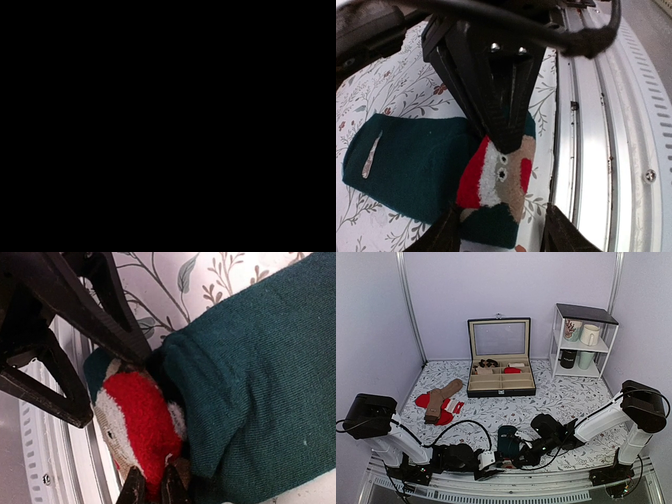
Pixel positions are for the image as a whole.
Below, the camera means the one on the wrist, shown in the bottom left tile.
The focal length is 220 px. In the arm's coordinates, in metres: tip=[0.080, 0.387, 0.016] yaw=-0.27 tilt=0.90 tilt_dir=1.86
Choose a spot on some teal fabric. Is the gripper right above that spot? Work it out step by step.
Teal fabric: pixel (268, 354)
Spot straight below the gripper: (168, 469)
Gap right in the image ≈ 0.054 m
Gap up in the image ≈ 0.048 m
Image right, in the arm's axes = (cos(yaw), sin(yaw)) = (cos(-0.27), sin(-0.27)) = (0.964, -0.267)
Image up, in the arm's axes = (-sin(yaw), cos(yaw)) = (0.267, 0.964)
Move = gap right × image right + gap up × image up = 0.054 × (0.964, -0.267) + 0.048 × (0.267, 0.964) = (0.065, 0.032) m
New position = tip + move = (0.080, 0.387) + (0.065, 0.032) = (0.145, 0.419) m
Distance to move = √(0.065² + 0.032²) = 0.072 m
Lined up (within 0.02 m)? 0.072 ≥ 0.02, so no
